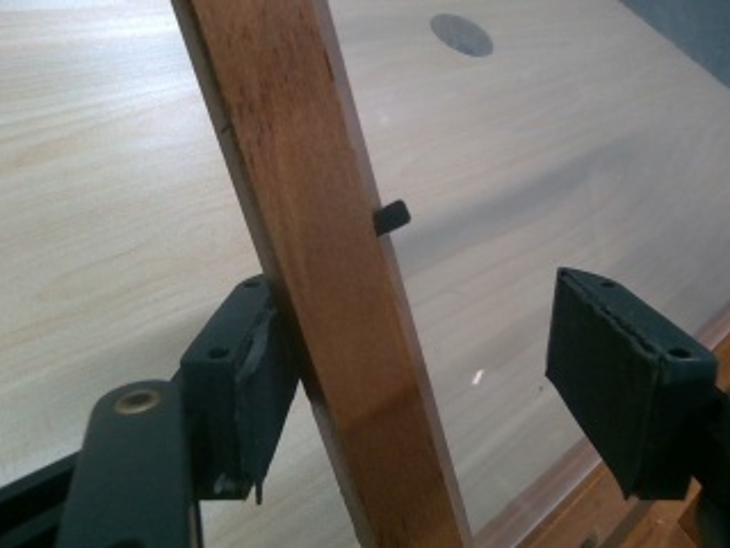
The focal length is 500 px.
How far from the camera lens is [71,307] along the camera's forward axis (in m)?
0.17

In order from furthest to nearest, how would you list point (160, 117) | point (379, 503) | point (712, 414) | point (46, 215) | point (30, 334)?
point (160, 117)
point (46, 215)
point (30, 334)
point (379, 503)
point (712, 414)

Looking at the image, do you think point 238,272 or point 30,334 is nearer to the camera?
point 30,334

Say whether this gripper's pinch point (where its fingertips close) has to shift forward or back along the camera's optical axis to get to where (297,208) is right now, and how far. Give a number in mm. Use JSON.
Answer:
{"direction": "back", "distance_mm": 42}

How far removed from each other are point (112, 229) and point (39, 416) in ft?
0.24

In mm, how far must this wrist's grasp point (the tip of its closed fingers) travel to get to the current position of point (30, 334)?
132

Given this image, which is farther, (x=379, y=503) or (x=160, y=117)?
(x=160, y=117)

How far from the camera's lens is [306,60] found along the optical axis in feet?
0.23

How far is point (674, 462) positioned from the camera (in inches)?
2.70

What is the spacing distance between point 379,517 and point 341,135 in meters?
0.06

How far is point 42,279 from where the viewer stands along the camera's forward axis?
0.573 feet

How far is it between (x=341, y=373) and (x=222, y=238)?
0.464 feet

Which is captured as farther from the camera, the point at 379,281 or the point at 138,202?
the point at 138,202

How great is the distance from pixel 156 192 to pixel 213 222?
0.03m

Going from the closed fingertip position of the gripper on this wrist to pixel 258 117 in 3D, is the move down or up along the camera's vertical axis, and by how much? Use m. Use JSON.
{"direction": "up", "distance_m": 0.029}

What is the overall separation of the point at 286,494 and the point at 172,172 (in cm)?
14.1

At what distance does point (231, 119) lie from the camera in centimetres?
6.6

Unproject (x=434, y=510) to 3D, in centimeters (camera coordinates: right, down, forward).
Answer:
(1.3, 4.3, 9.0)

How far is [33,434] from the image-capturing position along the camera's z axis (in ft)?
0.49

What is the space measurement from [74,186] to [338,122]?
0.17 meters

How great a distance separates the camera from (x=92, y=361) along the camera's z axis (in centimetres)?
16.4

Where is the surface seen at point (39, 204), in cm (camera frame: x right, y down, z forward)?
(-12.4, -2.7, 19.0)

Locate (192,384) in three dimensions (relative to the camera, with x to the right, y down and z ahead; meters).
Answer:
(-0.023, 0.015, 0.068)

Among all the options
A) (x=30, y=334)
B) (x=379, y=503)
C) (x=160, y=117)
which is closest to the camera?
(x=379, y=503)

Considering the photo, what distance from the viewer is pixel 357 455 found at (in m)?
0.08

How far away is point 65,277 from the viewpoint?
178 millimetres

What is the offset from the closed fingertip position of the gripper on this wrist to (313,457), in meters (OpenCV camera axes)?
(-0.029, 0.054, 0.054)
